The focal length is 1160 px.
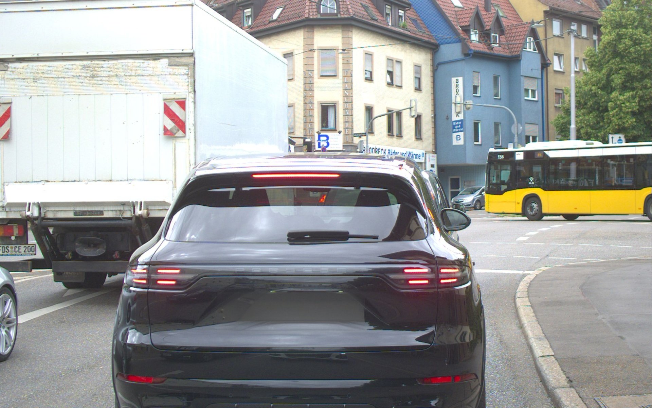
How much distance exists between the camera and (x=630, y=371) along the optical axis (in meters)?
8.46

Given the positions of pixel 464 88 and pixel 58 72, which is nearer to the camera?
pixel 58 72

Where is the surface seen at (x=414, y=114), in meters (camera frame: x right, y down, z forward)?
(5.84, -5.50, 75.00)

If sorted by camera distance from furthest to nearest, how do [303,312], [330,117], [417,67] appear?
1. [417,67]
2. [330,117]
3. [303,312]

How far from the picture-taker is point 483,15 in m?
78.5

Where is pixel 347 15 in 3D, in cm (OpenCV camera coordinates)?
(142, -1089, 6906)

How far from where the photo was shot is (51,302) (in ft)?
46.0

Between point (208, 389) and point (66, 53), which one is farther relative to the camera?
point (66, 53)

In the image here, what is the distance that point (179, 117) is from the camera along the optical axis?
13167 mm

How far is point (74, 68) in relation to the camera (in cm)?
1337

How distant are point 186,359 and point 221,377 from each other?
203mm

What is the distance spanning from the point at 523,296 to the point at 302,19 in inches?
2236

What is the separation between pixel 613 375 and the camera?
8.35 m

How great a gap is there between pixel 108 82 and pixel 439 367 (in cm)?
858

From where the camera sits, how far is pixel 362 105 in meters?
69.2

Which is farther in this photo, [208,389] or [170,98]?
[170,98]

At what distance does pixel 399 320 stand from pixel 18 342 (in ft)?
16.8

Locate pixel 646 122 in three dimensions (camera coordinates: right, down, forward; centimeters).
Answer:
(1731, -410, 6253)

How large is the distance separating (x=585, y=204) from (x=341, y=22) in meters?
28.3

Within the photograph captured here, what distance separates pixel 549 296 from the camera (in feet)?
45.0

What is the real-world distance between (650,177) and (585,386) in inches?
1387

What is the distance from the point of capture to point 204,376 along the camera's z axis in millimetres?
5656

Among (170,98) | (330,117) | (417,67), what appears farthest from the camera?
(417,67)
